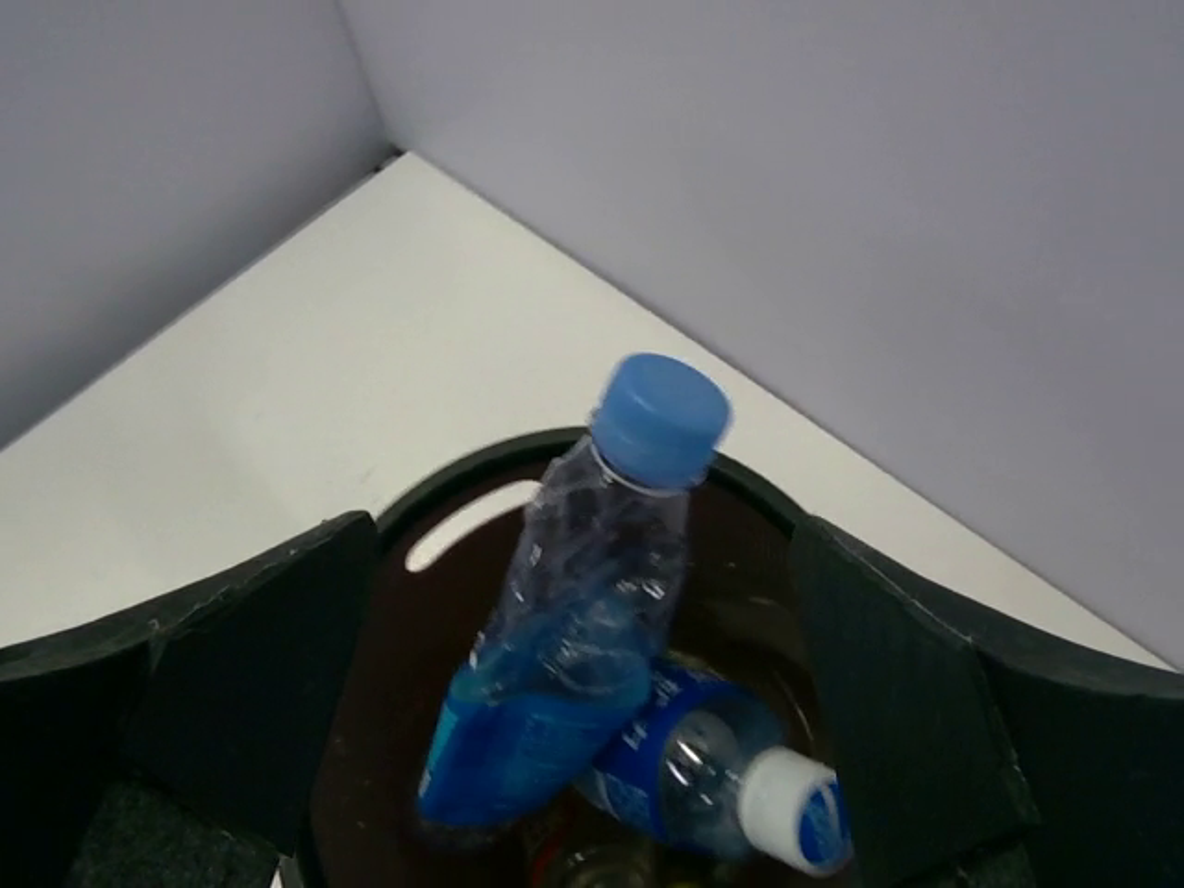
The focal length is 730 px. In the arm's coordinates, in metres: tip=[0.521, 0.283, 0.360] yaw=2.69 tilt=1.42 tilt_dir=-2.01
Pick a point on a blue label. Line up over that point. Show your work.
Blue label: pixel (618, 785)
Where the gripper would land: (628, 657)
Offset right in the image ~ -0.008 m
Offset up in the image ~ -0.033 m
Image right, in the arm's axes = (cos(yaw), sin(yaw)) = (cos(2.69), sin(2.69)) = (-0.900, 0.436)
Image up, in the arm's axes = (-sin(yaw), cos(yaw)) = (-0.436, -0.900)
Move = offset right * image right + offset up * image up = -0.008 * (-0.900, 0.436) + (-0.033) * (-0.436, -0.900) = (0.022, 0.026) m
Target = tip + move = (0.521, 0.283) + (0.022, 0.026) = (0.543, 0.309) m
Length of the move = sqrt(0.022**2 + 0.026**2) = 0.034 m
Lined up before the move (within 0.02 m)? 0.034 >= 0.02, so no
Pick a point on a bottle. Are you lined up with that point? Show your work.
Bottle: pixel (552, 679)
Where the gripper would land: (628, 657)
Offset right in the image ~ -0.024 m
Offset up in the image ~ -0.007 m
Image right, in the arm's axes = (cos(yaw), sin(yaw)) = (cos(2.69), sin(2.69)) = (-0.900, 0.436)
Image up, in the arm's axes = (-sin(yaw), cos(yaw)) = (-0.436, -0.900)
Move = offset right * image right + offset up * image up = -0.024 * (-0.900, 0.436) + (-0.007) * (-0.436, -0.900) = (0.025, -0.004) m
Target = tip + move = (0.521, 0.283) + (0.025, -0.004) = (0.546, 0.279) m
Length of the move = sqrt(0.025**2 + (-0.004)**2) = 0.025 m
Lined up (within 0.02 m)? 0.025 >= 0.02, so no
